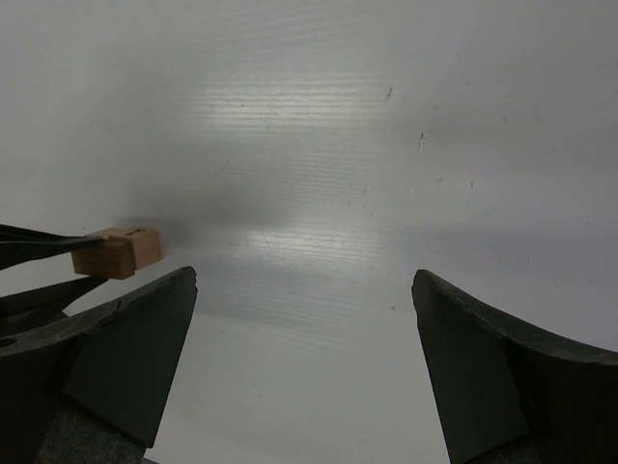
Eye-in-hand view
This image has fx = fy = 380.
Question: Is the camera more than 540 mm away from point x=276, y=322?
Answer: no

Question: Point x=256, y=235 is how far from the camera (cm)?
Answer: The camera sees point x=256, y=235 at a depth of 31 cm.

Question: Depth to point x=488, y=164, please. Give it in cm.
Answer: The estimated depth of point x=488, y=164 from the camera is 23 cm.

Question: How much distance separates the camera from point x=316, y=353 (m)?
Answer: The depth of point x=316, y=353 is 0.32 m.

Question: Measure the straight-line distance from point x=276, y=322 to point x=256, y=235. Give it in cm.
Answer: A string stretched from point x=276, y=322 to point x=256, y=235 would measure 8 cm.

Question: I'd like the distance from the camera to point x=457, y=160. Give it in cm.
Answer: Along the camera's viewing axis, point x=457, y=160 is 24 cm out.

